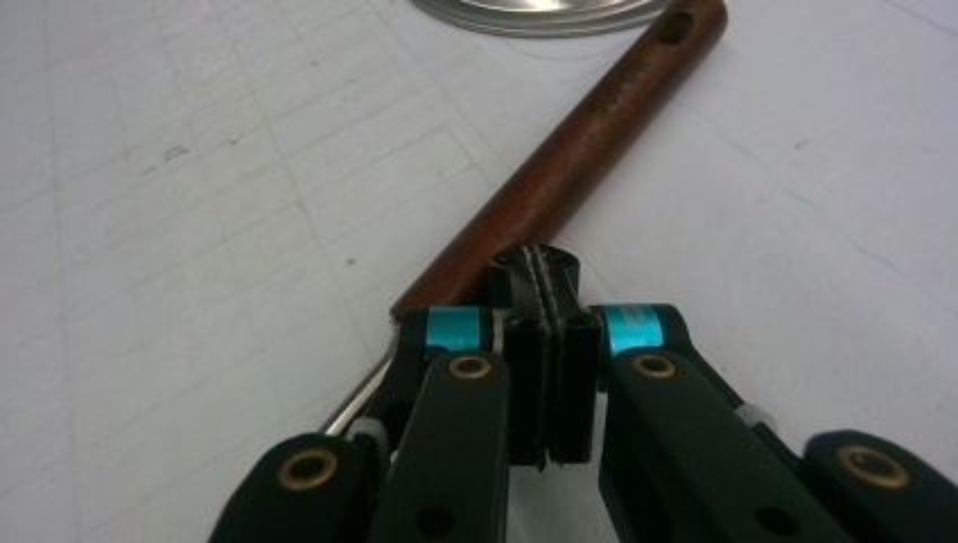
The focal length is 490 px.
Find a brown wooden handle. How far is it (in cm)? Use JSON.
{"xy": [534, 204], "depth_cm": 9.9}
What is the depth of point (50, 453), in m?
0.11
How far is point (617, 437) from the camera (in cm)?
6.8
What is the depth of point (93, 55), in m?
0.20
